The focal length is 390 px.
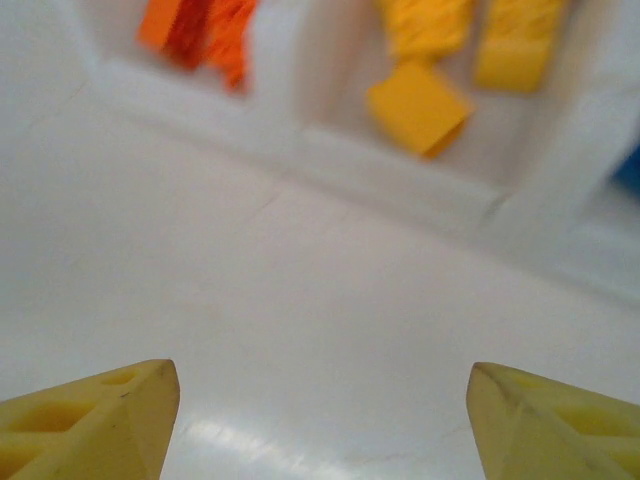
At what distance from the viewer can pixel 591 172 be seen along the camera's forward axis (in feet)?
0.435

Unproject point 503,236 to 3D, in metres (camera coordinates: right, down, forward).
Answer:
(0.080, -0.002, 0.168)

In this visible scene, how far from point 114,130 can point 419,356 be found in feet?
0.779

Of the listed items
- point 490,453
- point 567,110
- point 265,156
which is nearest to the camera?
point 490,453

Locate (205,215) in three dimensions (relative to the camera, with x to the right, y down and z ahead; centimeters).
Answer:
(-6.9, -1.5, 24.0)

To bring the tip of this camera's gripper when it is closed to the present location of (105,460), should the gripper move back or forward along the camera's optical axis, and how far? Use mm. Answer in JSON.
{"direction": "back", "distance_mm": 29}

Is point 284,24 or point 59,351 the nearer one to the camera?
point 284,24

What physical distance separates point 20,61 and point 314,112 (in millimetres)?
241

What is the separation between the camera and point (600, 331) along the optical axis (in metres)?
0.189

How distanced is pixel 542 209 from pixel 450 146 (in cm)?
7.1

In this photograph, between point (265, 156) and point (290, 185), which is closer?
point (265, 156)

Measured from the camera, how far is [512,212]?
6.24 inches

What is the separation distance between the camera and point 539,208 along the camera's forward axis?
151mm

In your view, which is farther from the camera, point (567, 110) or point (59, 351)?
point (59, 351)

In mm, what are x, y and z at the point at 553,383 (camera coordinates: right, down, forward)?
(48, 29, 79)

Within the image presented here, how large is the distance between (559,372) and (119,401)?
7.85 inches

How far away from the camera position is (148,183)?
25.0 cm

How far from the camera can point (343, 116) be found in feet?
0.722

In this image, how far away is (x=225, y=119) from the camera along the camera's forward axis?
0.645 ft

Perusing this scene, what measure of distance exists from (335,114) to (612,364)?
188mm

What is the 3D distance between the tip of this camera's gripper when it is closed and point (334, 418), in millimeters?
136

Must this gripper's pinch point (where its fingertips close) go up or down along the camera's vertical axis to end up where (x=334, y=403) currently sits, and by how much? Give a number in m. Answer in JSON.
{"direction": "down", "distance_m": 0.056}

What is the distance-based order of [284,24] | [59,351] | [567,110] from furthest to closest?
1. [59,351]
2. [284,24]
3. [567,110]

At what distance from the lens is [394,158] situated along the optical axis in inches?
6.73

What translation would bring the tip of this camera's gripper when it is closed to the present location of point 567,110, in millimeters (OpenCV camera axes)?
(81, -76, 35)

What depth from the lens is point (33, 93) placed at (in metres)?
0.276

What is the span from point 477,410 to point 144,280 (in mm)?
214
